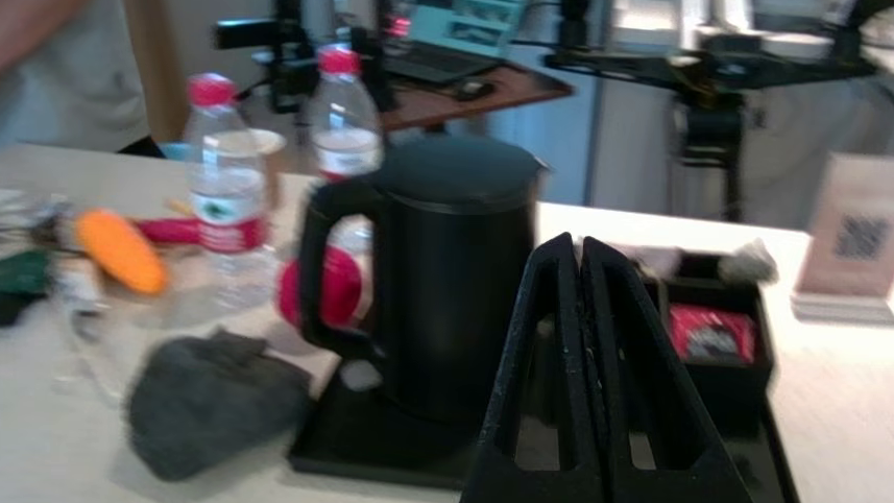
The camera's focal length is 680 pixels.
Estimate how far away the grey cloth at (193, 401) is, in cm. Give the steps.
Physical size ≈ 11.6 cm
Endpoints: (130, 431), (283, 361)
Size in pixels = √((283 − 130)² + (431 − 361)²) = 168 px
Distance from the camera = focal length × physical size / size in pixels = 680 × 11.6 / 168 = 47.0 cm
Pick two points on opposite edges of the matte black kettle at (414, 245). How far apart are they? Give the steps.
Physical size ≈ 18.2 cm
Endpoints: (377, 370), (447, 137)
Size in pixels = √((447 − 377)² + (370 − 137)²) = 243 px
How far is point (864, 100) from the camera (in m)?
1.59
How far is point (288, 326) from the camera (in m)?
0.62
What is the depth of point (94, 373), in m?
0.56
